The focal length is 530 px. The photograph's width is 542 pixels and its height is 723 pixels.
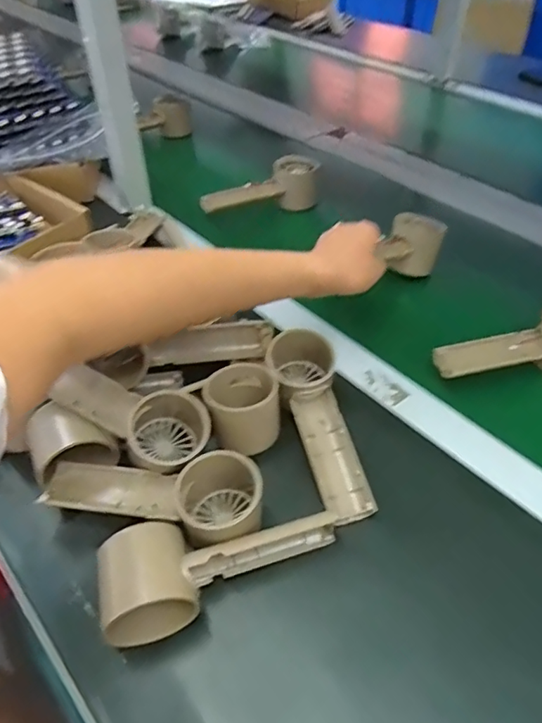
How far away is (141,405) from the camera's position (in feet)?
1.335

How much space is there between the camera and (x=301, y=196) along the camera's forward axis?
69.7 cm

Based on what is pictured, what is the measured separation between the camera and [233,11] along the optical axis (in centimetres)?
149.4

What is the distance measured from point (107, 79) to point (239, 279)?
38.6 cm

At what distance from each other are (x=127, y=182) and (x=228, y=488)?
0.464 m

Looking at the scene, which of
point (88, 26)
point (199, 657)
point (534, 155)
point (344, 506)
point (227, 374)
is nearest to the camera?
point (199, 657)

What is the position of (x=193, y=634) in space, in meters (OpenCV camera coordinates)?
(-0.050, 0.178, 0.356)

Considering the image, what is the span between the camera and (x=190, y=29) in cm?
132.1

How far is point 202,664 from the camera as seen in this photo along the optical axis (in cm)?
34.9

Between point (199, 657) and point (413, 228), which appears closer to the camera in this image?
point (199, 657)

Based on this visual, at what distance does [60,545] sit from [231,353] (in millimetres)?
203

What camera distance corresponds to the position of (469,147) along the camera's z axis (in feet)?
3.642

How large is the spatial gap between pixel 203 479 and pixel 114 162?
478 millimetres

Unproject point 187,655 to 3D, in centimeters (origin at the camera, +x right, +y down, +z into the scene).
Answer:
(-5.3, 18.8, 35.0)

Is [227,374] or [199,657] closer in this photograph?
[199,657]

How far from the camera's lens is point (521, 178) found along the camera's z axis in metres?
1.105

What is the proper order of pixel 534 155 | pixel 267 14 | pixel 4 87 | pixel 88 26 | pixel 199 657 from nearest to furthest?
1. pixel 199 657
2. pixel 88 26
3. pixel 4 87
4. pixel 534 155
5. pixel 267 14

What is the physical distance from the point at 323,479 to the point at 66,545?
19.4 cm

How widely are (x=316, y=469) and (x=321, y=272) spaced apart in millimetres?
155

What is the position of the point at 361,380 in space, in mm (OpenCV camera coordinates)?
(84, 17, 485)

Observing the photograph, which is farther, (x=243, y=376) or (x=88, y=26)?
(x=88, y=26)

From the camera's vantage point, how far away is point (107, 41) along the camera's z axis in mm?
565

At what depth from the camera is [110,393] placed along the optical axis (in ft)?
1.369
